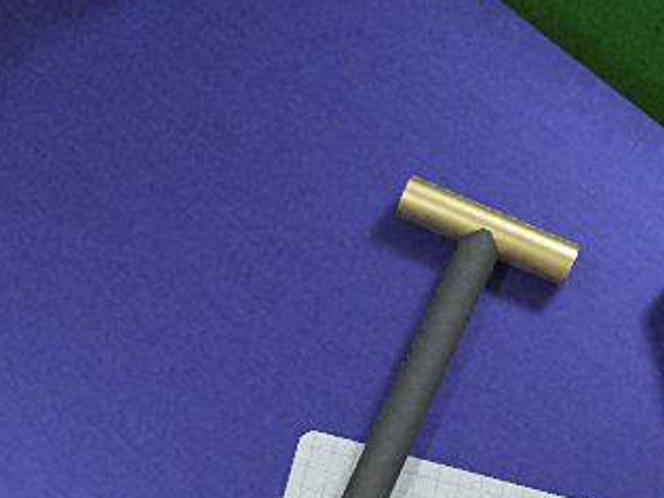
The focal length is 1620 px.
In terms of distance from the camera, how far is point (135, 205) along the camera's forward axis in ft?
3.293

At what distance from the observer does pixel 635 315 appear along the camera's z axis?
992 millimetres

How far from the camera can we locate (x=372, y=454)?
0.921 metres

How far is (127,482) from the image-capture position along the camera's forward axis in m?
0.932

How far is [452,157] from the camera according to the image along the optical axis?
3.377 ft

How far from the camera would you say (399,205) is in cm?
99.0

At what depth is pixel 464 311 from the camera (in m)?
0.962
